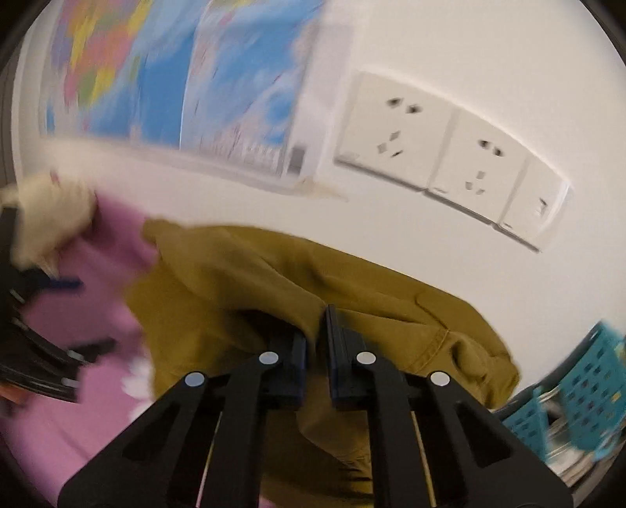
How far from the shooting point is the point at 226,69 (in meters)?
0.157

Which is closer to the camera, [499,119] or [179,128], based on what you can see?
[499,119]

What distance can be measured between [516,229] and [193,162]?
12.88 inches

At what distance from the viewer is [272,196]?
0.725ft

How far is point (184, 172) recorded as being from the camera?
231 mm

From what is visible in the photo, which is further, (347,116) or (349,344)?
(347,116)

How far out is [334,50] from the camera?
13.1 cm

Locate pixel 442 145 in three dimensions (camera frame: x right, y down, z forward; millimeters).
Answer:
(98, -85, 152)

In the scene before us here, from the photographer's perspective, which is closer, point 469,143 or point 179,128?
point 469,143

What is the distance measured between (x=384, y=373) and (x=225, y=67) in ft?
0.803

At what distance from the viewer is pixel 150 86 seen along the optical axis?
0.174 m

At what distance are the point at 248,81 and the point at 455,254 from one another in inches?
9.56

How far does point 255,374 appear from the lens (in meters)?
0.070

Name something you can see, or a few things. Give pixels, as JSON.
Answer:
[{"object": "pink cloth", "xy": [59, 422]}, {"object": "olive garment", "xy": [250, 297]}]

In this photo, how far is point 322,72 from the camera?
145 millimetres

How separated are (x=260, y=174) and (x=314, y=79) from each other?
0.323ft

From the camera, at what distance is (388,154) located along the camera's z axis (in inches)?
6.67

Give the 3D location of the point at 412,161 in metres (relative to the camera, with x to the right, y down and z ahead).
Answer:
(0.077, -0.074, 0.167)
